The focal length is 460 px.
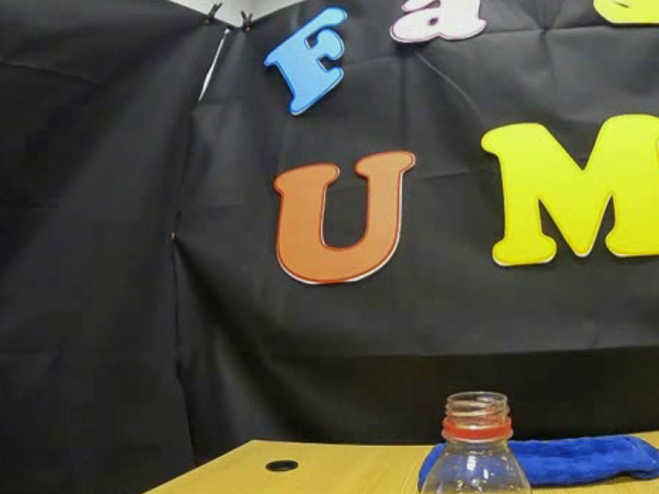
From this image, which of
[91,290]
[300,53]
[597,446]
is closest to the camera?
[597,446]

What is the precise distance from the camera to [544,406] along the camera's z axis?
0.614 m

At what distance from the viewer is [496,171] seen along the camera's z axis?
750 mm

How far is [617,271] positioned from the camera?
61.8 cm

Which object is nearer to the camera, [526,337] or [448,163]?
[526,337]

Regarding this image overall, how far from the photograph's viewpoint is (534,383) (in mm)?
628

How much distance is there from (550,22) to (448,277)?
0.683 m

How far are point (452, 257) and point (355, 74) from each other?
532 millimetres

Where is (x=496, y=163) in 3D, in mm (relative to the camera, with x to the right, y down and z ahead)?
(282, -175, 754)

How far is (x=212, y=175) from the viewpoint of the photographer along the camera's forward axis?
3.340 ft

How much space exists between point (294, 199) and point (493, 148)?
393 millimetres

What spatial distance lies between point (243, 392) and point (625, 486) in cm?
70.5

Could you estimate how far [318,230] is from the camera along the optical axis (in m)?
0.867

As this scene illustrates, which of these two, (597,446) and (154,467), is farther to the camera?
(154,467)

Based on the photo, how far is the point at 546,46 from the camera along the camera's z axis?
2.579ft

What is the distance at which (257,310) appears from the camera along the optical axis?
86.0 cm

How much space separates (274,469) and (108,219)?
626mm

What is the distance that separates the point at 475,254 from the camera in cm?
72.6

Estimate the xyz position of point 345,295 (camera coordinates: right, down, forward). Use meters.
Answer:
(0.028, 0.098, 0.801)

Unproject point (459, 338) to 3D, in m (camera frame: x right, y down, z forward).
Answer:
(0.209, 0.167, 0.696)

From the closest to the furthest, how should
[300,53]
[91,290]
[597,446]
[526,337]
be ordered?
[597,446] → [526,337] → [91,290] → [300,53]

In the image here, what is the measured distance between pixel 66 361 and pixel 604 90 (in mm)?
1125

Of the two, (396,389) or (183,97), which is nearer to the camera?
(396,389)
